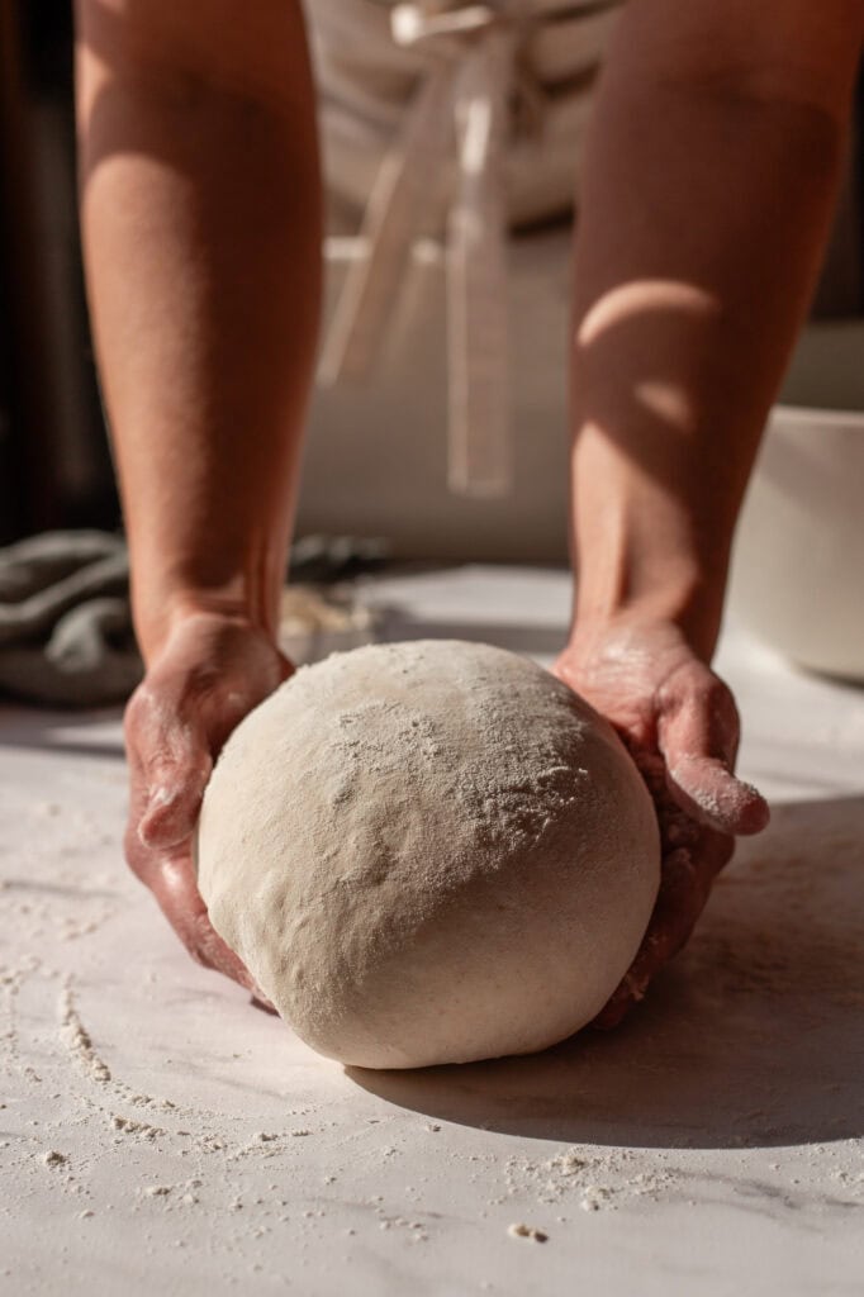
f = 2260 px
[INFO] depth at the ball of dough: 34.3 inches.
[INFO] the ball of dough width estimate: 7.1 inches.
